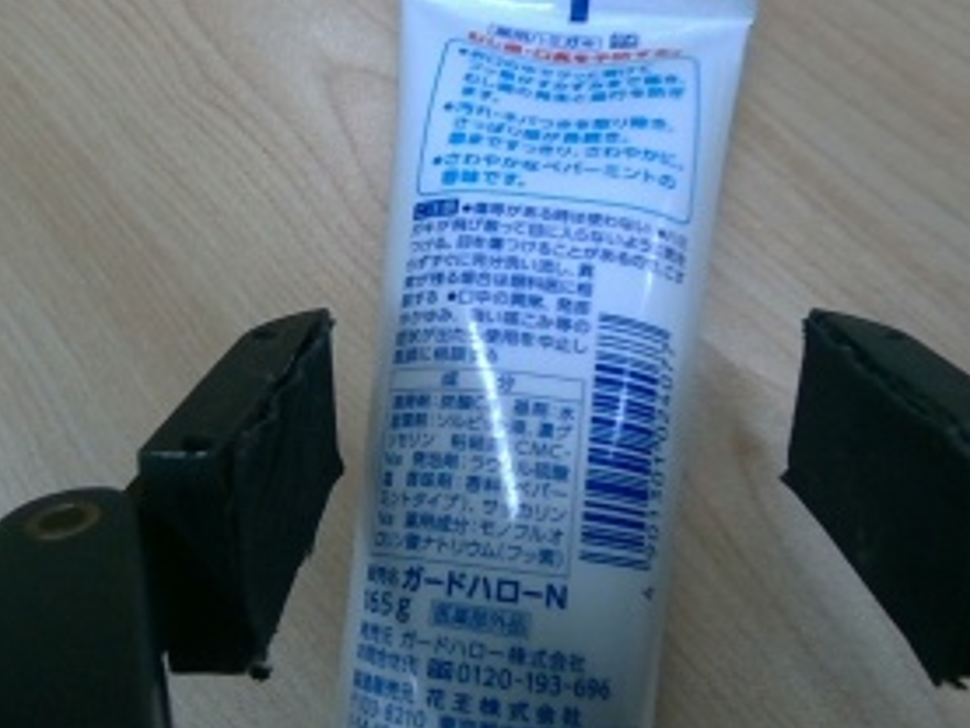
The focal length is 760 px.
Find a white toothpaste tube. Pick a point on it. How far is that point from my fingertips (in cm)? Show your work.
Where the fingertips would meet: pixel (559, 355), depth ~ 11.2 cm
White toothpaste tube: pixel (569, 71), depth ~ 12.2 cm
Ahead = object depth - fingertip depth = 12.2 - 11.2 = 1.0 cm
Right of the fingertips ~ 0.2 cm
Down from the fingertips ~ -4.5 cm
Straight-line distance = sqrt(ahead**2 + right**2 + down**2) = sqrt(1.0**2 + 0.2**2 + (-4.5)**2) = 4.6 cm
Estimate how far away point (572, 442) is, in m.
0.101
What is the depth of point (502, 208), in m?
0.110
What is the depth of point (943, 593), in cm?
7.0
